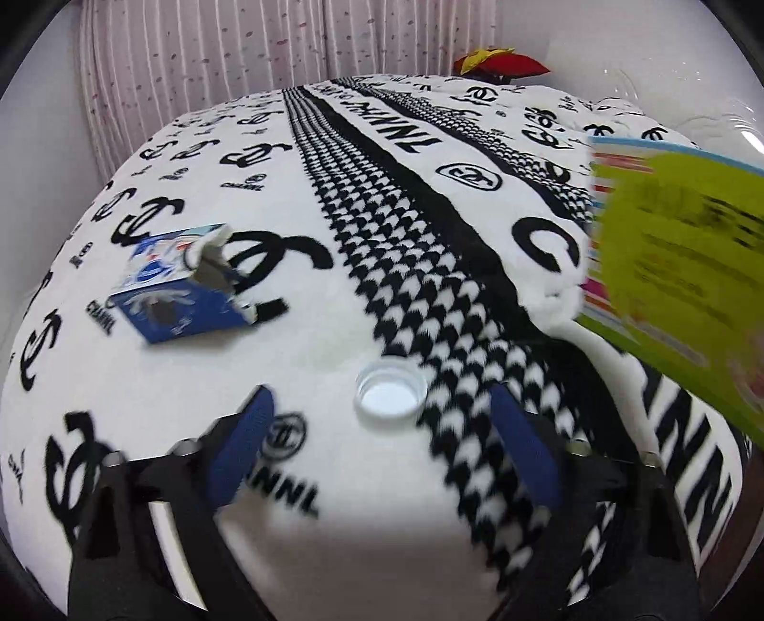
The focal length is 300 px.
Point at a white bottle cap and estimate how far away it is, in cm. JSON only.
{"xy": [390, 394], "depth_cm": 13.2}
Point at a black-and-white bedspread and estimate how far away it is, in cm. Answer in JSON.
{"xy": [334, 335], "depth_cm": 15.4}
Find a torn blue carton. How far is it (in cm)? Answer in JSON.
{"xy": [179, 287], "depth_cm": 11.8}
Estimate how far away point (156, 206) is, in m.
0.266
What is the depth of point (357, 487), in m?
0.104
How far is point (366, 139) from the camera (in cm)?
35.8
